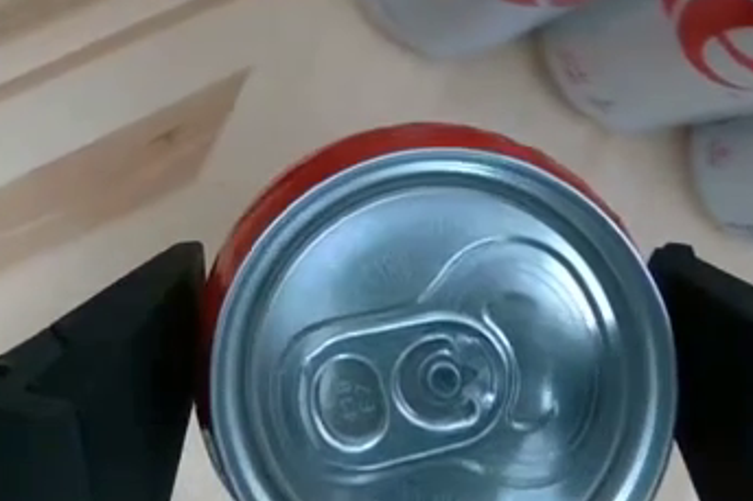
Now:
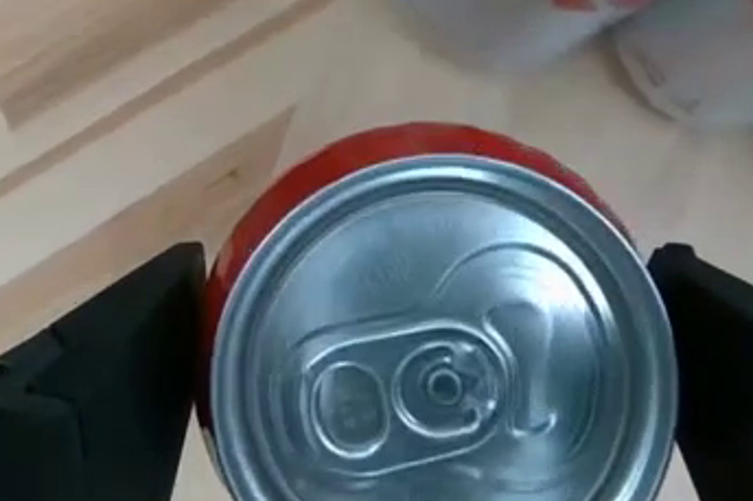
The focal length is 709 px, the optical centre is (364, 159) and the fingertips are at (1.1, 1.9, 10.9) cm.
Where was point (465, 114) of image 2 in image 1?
[408, 96]
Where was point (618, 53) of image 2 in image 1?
[544, 50]
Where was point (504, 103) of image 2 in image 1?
[441, 88]
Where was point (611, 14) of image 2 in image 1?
[551, 11]
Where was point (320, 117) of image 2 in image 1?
[269, 86]
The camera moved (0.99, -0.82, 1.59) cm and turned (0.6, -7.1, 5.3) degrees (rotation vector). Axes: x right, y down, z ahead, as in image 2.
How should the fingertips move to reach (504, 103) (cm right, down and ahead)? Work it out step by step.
Same point in image 1: (441, 88)
Lens distortion: small
Without the rotation = (441, 88) rotated by (-0.6, 7.1, -5.3) degrees = (525, 83)
Shift in x = 525 - 504 = 21 px
Pixels from centre = 525 - 364 = 161 px
Depth = (focal length × move right - pixels from centre × move ahead) / shift = (709 × 0.99 - 161 × 1.59) / 21 = (701.91 - 255.99) / 21 = 445.92 / 21 = 21.2 cm
Right of the camera = (x - centre x) × depth / focal length = (504 - 364) × 21.2 / 709 = 4.2 cm
Down from the camera = (y - centre y) × depth / focal length = (103 - 159) × 21.2 / 709 = -1.7 cm
Offset = (right, down, depth) - fingertips = (4.2, -1.7, 21.2) - (1.1, 1.9, 10.9) = (3.1, -3.6, 10.3) cm
Between the fingers? no
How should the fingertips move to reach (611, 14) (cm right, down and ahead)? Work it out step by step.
Same point in image 1: (551, 11)
Lens distortion: small
Without the rotation = (551, 11) rotated by (-0.6, 7.1, -5.3) degrees = (633, -9)
Shift in y = -9 - 14 = -23 px
Pixels from centre = -9 - 159 = -168 px
Depth = (focal length × move down - pixels from centre × move ahead) / shift = (709 × (-0.82) - (-168) × 1.59) / (-23) = (-581.38 - (-267.12)) / (-23) = -314.26 / (-23) = 13.7 cm
Right of the camera = (x - centre x) × depth / focal length = (611 - 364) × 13.7 / 709 = 4.8 cm
Down from the camera = (y - centre y) × depth / focal length = (14 - 159) × 13.7 / 709 = -2.8 cm
Offset = (right, down, depth) - fingertips = (4.8, -2.8, 13.7) - (1.1, 1.9, 10.9) = (3.7, -4.7, 2.8) cm
Between the fingers? no
